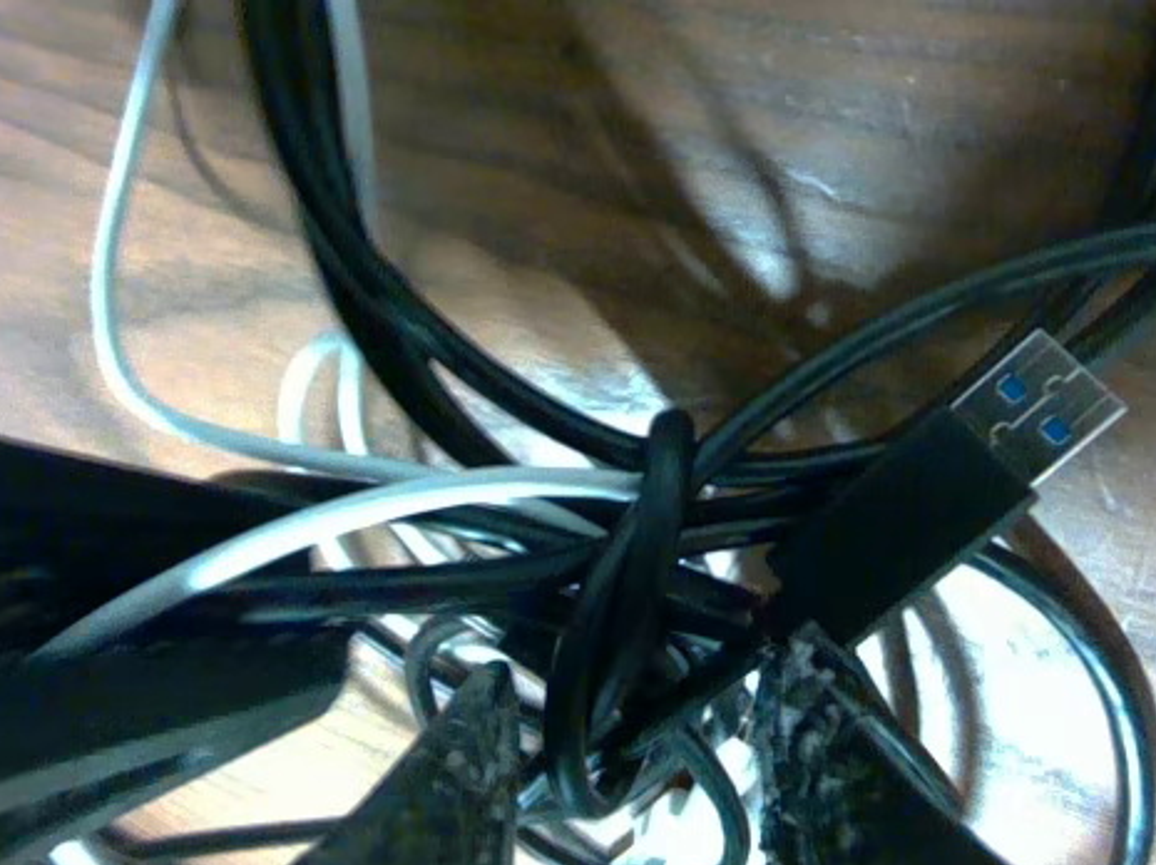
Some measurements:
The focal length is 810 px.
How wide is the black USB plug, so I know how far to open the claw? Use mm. 14 mm.
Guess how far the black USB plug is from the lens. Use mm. 90 mm.
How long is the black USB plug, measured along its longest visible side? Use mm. 46 mm.
